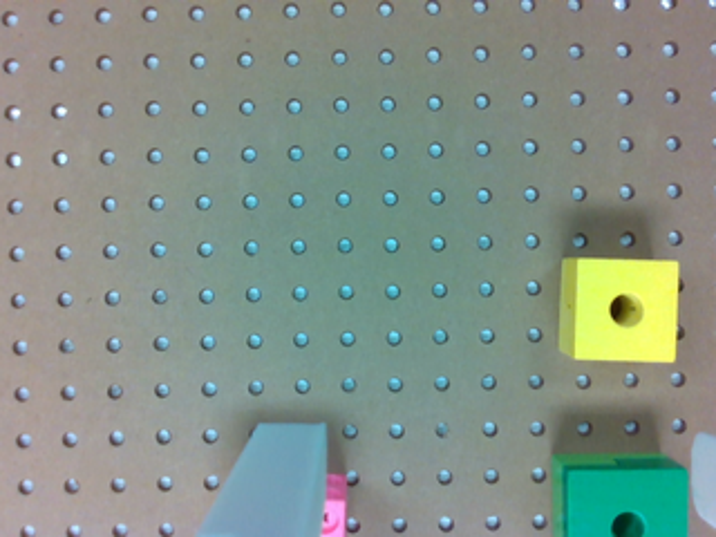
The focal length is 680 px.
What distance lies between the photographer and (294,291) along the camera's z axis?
373 millimetres

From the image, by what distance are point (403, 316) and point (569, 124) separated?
137 millimetres

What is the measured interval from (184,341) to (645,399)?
25.1cm

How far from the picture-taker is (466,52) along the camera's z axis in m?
0.371

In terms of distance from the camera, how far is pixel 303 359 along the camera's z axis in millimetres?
373

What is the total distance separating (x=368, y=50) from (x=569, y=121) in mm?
115

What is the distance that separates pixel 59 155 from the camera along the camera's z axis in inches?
14.68

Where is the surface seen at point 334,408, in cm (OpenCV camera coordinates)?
(-1.4, 7.7, 37.3)

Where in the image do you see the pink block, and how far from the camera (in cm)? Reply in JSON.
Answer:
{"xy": [334, 509], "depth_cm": 33.5}

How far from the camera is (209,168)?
37.2 cm

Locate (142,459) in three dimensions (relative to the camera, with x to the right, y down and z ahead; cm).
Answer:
(-11.8, 10.4, 37.4)

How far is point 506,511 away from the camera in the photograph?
375 mm

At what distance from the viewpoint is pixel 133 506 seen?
1.229 feet

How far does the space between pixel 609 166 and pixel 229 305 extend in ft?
0.718

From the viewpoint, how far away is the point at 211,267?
0.373 metres
